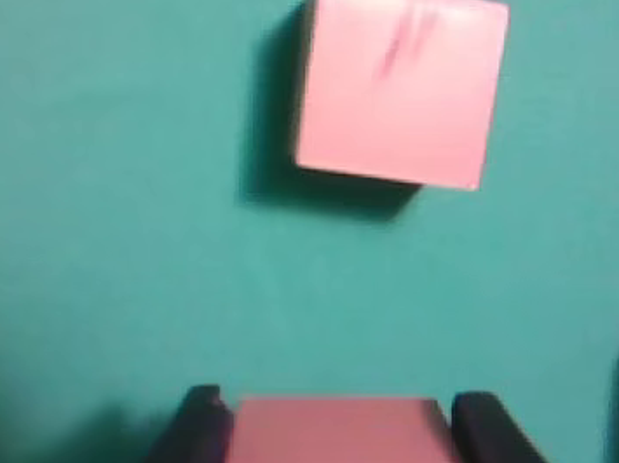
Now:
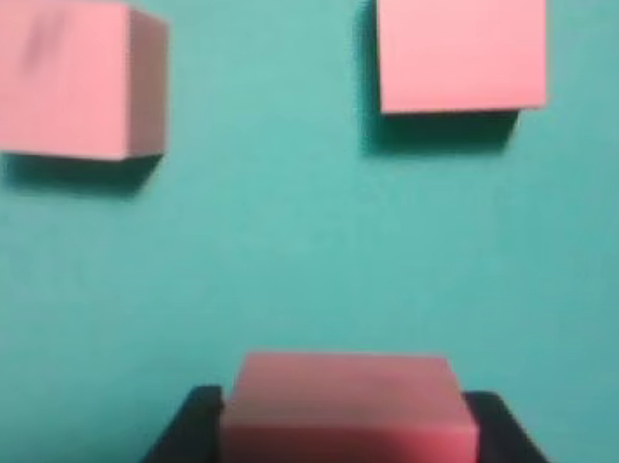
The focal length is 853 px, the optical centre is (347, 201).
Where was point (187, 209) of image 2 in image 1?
[447, 241]
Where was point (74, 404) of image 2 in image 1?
out of view
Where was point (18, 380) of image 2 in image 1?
hidden
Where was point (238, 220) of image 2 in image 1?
[503, 256]
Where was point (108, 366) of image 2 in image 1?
hidden
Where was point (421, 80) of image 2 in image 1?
out of view
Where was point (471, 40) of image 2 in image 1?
out of view
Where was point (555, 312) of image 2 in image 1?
out of view
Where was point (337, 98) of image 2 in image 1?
out of view
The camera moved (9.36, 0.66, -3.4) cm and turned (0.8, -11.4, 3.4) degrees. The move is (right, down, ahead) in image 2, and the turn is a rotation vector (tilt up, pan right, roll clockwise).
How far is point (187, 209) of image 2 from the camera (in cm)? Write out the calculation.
Same point in image 1: (447, 241)
Lens distortion: small
With the camera's turn undone = (447, 241) rotated by (-0.8, 11.4, -3.4) degrees = (628, 244)
Shift in x = 628 - 187 = 441 px
Pixels from centre = 628 - 347 = 281 px
Depth = (focal length · move right - pixels from centre · move ahead) / shift = (853 · 9.36 - 281 · (-3.4)) / 441 = (7984.08 - (-955.4)) / 441 = 8939.48 / 441 = 20.3 cm
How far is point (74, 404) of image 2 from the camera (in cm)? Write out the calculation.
Same point in image 1: out of view, so can't triangulate
Depth by eye ≈ 21.3 cm
